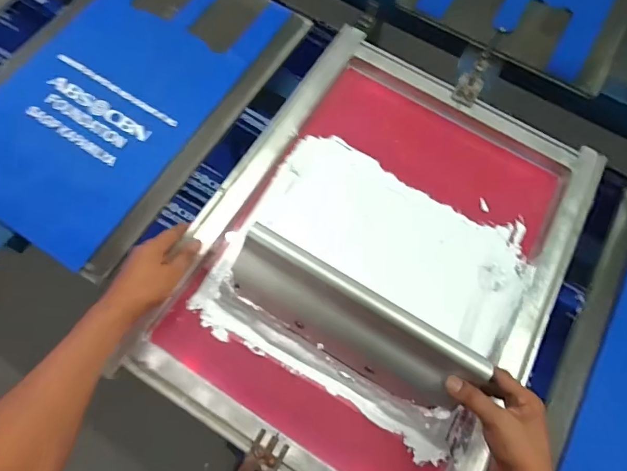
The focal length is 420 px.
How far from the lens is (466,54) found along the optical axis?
0.81 m

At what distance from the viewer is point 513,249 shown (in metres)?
0.66

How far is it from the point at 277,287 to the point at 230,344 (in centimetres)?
11.0

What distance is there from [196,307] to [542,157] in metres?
0.59

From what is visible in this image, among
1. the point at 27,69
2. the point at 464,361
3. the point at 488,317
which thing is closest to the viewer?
the point at 464,361

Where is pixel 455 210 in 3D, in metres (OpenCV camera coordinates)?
(0.214, -0.039, 0.660)

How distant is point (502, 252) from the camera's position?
647 millimetres

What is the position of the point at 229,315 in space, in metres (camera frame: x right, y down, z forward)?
(-0.115, 0.108, 0.554)

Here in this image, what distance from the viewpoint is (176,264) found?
508 mm

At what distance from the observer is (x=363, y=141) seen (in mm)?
682

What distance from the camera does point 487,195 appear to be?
67.7 centimetres

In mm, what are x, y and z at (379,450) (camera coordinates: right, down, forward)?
(79, 268, 537)

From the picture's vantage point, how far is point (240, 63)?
71.9 cm

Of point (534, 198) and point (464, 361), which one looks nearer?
point (464, 361)

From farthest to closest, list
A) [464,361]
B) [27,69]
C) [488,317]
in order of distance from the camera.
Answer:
[27,69] → [488,317] → [464,361]

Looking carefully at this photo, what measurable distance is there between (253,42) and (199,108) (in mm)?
166

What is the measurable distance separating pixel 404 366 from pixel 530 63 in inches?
24.07

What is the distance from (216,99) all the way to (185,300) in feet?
1.13

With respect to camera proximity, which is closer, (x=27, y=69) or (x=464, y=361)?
(x=464, y=361)

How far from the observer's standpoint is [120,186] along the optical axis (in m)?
0.63

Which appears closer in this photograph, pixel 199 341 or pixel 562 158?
pixel 199 341

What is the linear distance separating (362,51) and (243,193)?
1.114 feet

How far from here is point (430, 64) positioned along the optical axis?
1044 millimetres
